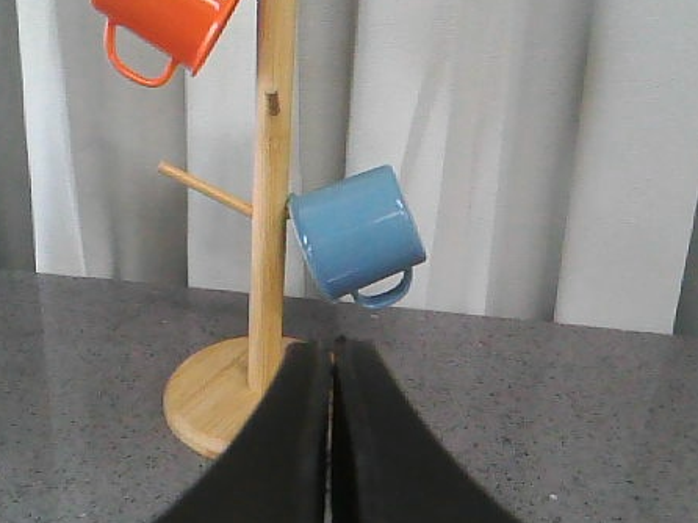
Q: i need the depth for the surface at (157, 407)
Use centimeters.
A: 52.1
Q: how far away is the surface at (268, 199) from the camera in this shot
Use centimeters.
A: 46.6
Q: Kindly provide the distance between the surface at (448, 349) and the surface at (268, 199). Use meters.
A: 0.221
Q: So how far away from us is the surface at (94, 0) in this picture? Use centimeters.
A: 41.7
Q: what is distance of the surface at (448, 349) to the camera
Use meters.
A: 0.612
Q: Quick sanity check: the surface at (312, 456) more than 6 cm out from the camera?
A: yes
